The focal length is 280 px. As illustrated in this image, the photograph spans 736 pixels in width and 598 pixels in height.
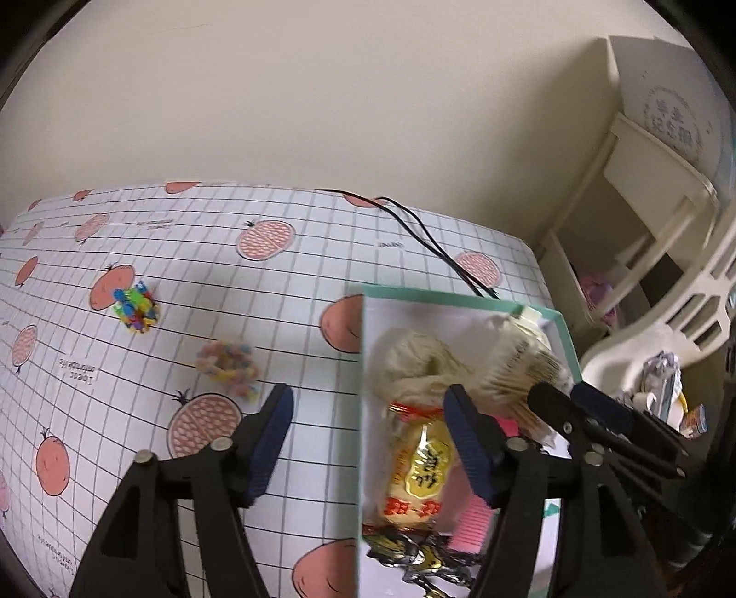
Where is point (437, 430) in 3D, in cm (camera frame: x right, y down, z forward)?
(4.5, 7.2, 16.5)

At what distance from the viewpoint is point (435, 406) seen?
17.3 cm

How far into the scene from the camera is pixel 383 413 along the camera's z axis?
186 millimetres

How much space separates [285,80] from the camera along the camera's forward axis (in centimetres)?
27.9

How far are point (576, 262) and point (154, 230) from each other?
73.4 cm

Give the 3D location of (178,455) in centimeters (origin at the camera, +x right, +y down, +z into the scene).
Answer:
(-14.4, 10.7, 16.2)

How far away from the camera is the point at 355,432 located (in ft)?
0.67

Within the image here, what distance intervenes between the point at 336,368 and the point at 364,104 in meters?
0.35

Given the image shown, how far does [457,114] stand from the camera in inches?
12.21

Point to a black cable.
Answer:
(428, 239)

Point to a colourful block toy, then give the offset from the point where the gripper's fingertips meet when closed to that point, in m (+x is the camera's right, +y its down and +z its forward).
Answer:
(137, 308), offset (-0.198, -0.041, 0.055)

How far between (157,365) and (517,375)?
0.978 ft

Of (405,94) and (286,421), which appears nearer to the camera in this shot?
(286,421)

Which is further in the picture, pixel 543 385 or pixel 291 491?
pixel 291 491

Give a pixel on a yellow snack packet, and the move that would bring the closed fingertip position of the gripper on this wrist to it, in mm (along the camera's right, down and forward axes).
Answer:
[419, 474], offset (33, 64, 24)

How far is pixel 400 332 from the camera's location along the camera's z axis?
0.26 meters

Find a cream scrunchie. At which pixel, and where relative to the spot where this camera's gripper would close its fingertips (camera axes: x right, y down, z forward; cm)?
(414, 364), offset (3.6, 0.1, 7.9)

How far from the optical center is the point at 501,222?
17.90 inches

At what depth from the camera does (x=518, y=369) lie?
0.627 ft

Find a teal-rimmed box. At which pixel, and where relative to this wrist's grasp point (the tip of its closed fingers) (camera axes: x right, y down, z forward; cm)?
[460,299], offset (9.0, -5.1, 12.9)

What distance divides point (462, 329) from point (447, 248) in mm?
124

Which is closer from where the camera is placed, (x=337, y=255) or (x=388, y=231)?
(x=337, y=255)

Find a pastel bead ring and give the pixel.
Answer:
[228,364]
